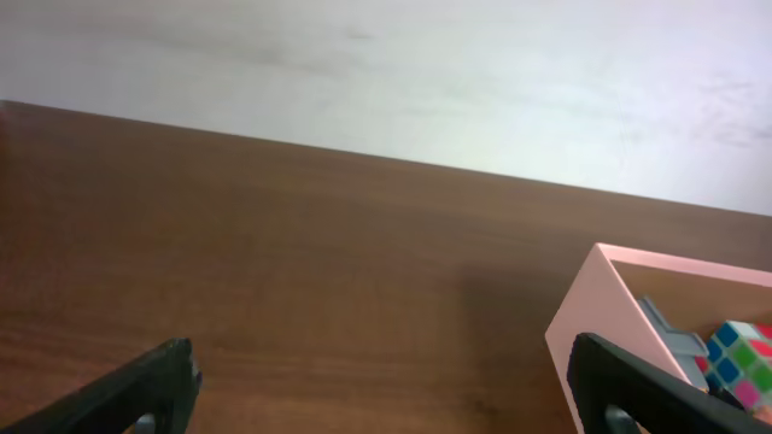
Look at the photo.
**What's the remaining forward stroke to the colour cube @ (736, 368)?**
14.4 centimetres

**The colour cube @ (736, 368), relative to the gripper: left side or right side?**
right

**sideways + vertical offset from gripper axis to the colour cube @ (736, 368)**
right by 26.5 centimetres, down by 16.0 centimetres

